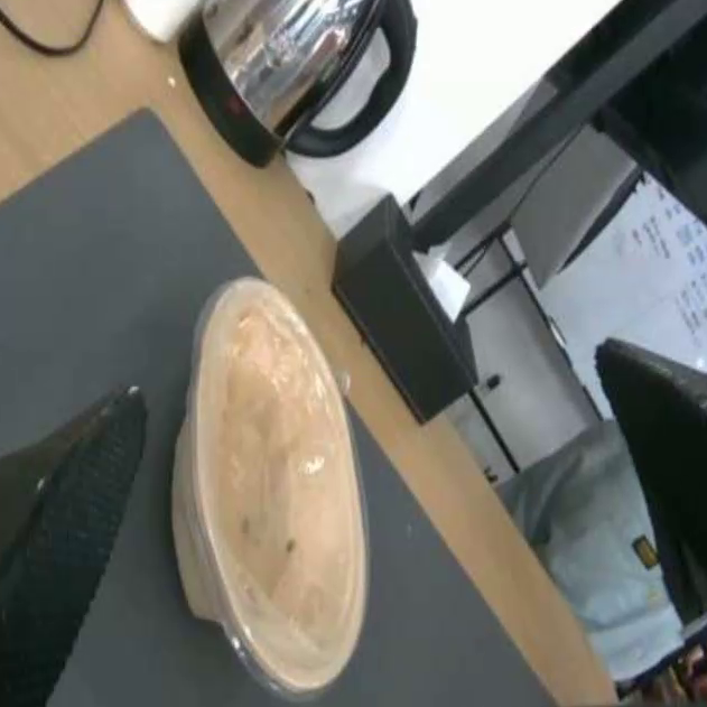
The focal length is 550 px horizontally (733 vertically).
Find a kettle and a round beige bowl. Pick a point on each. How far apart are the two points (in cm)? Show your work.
Kettle: at (279, 34), depth: about 55.8 cm
Round beige bowl: at (268, 507), depth: about 35.9 cm
Gap in the image plane: about 31.4 cm
Depth gap = 55.8 - 35.9 = 19.9 cm
Straight-line distance = sqrt(gap in the image plane^2 + depth gap^2) = sqrt(31.4^2 + 19.9^2) = 37.2 cm
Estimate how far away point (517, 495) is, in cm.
138.6
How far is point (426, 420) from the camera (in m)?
0.741
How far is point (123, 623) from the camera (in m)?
0.269
